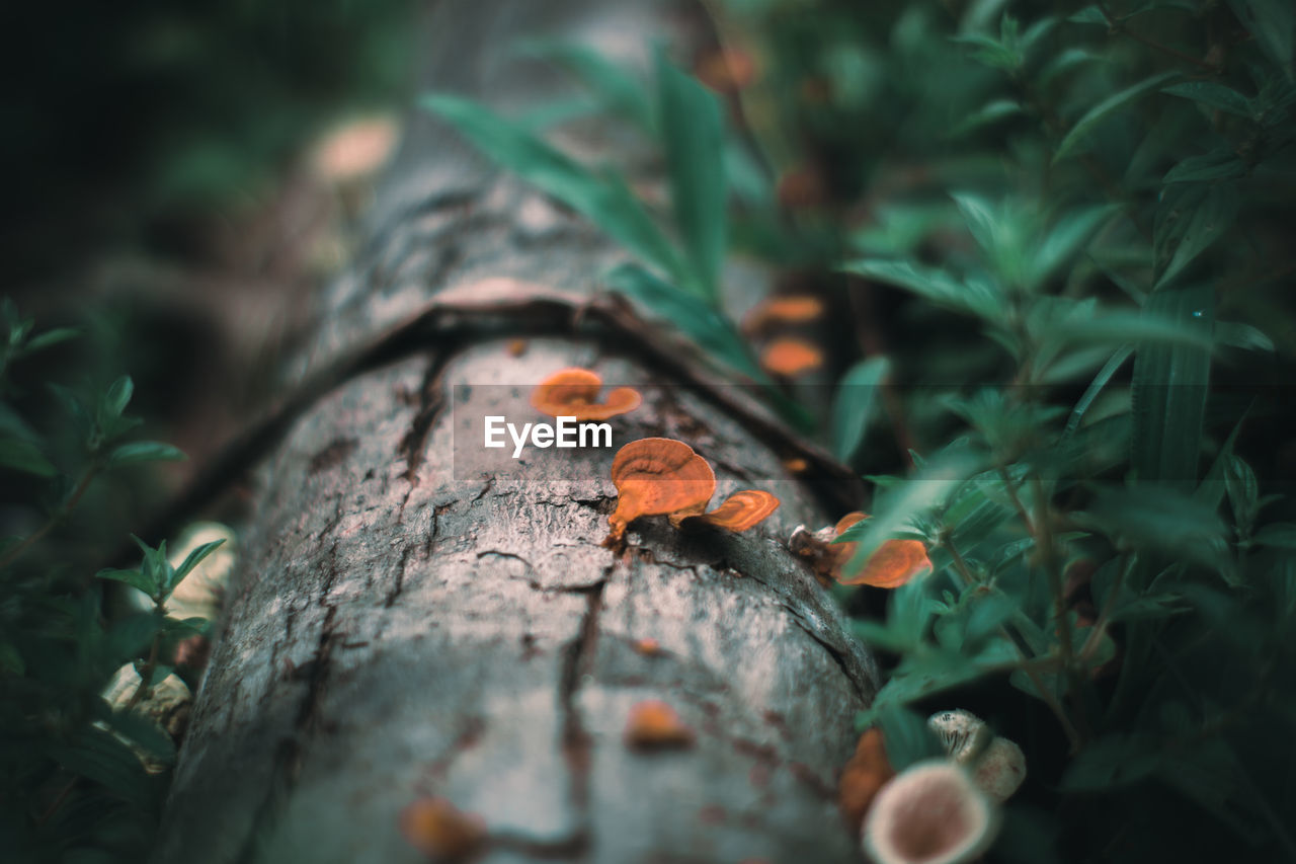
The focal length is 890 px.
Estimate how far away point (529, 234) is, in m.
0.413
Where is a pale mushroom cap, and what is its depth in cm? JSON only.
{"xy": [929, 817], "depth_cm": 20.1}
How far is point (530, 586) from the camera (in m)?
0.246
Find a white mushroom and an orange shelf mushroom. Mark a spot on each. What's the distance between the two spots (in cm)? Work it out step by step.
White mushroom: pixel (981, 753), depth ≈ 24.8 cm
Orange shelf mushroom: pixel (675, 489), depth ≈ 25.3 cm
Gap in the image plane ≈ 11.2 cm
Depth gap = 25.3 - 24.8 = 0.5 cm
Straight-line distance = √(gap in the image plane² + depth gap²) = √(11.2² + 0.5²) = 11.2 cm
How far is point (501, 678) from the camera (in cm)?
22.0
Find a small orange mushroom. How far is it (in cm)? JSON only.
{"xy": [878, 563], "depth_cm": 25.6}
